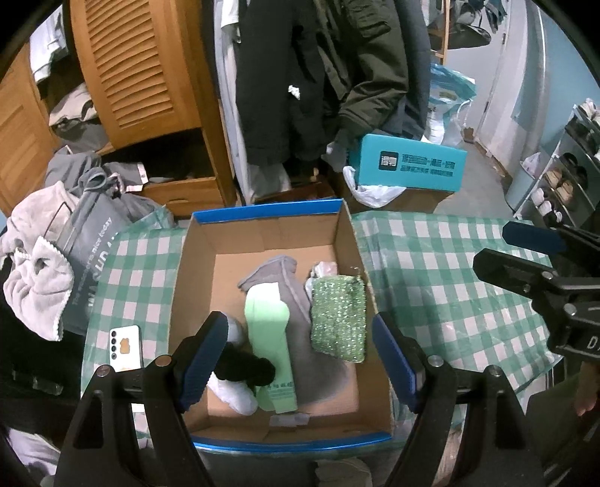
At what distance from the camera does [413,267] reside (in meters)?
0.375

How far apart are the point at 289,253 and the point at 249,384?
8.89 inches

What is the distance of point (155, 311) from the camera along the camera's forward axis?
1.145ft

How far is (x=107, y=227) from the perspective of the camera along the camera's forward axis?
41.5 centimetres

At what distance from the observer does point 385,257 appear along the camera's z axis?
374 millimetres

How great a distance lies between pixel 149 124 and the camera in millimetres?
532

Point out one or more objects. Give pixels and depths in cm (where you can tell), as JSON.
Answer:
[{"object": "light green sock", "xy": [268, 322], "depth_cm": 28.0}, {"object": "open cardboard box", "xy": [263, 214], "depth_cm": 32.8}, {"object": "grey bag", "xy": [93, 243]}, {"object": "white phone", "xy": [126, 348], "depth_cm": 29.5}, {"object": "green checked tablecloth", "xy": [431, 280], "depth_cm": 36.5}, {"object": "green sequined pouch", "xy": [339, 318], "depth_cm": 26.3}]

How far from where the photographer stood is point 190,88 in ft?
1.508

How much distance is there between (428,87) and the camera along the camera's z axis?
1.254 feet

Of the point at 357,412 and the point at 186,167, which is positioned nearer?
the point at 357,412

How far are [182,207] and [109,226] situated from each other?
1.459ft

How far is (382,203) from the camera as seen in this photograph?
572mm

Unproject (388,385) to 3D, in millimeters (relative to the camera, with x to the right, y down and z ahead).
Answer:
(87, 130, 184)

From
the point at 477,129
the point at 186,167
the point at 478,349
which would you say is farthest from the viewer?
the point at 477,129

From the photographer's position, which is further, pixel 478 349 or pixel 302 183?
pixel 302 183

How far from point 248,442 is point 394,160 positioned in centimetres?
62.3

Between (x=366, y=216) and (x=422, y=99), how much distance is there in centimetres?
35.5

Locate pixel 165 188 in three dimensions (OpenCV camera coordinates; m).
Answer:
(-0.521, -0.250, 0.771)
